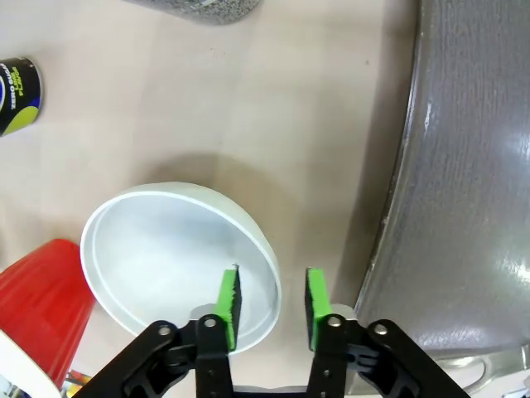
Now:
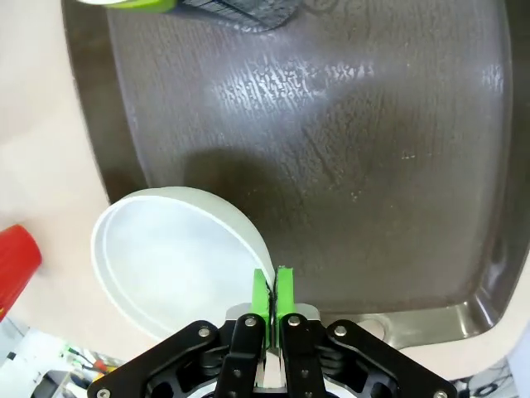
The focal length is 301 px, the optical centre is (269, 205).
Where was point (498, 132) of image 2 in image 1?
out of view
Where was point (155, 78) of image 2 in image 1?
[461, 147]
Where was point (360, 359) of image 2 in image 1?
on the gripper
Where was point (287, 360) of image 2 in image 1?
on the gripper
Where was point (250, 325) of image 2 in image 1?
on the gripper
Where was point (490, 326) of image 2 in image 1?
out of view
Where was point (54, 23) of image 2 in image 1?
out of view
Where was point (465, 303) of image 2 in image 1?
[529, 345]
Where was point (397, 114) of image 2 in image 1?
out of view
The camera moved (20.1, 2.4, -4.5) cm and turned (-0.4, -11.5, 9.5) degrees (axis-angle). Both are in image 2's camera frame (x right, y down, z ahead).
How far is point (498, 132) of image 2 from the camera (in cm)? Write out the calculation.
Same point in image 1: out of view, so can't triangulate
Depth by eye ≈ 14.2 cm
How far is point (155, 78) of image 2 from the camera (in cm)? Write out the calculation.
Same point in image 1: (461, 147)
Lens distortion: too large to triangulate
Depth by eye ≈ 16.6 cm
